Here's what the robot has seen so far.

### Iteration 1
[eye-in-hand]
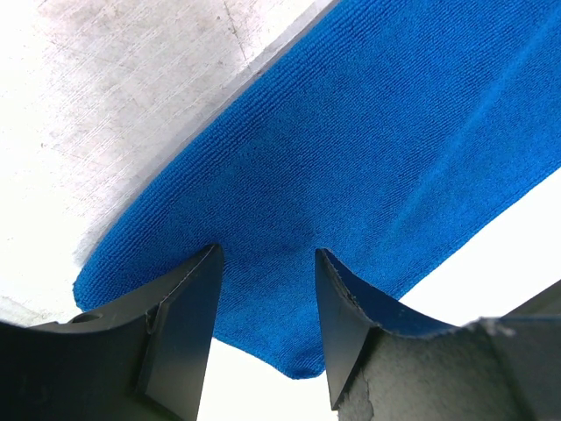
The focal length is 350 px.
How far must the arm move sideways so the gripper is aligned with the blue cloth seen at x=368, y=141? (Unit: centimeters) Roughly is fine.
Right: 4 cm.

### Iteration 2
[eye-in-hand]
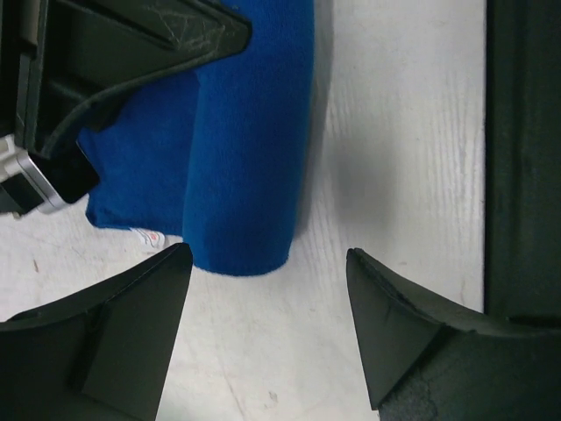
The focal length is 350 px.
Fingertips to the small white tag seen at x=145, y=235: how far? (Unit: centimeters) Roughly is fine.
14 cm.

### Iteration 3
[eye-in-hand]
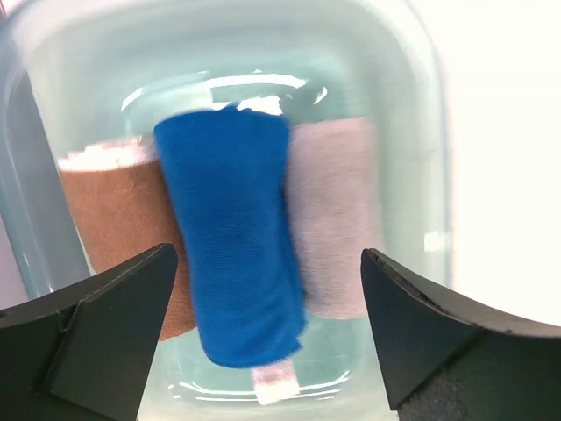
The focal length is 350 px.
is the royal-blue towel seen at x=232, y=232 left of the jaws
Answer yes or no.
Yes.
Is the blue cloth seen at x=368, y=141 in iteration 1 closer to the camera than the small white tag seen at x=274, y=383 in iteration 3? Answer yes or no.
Yes.
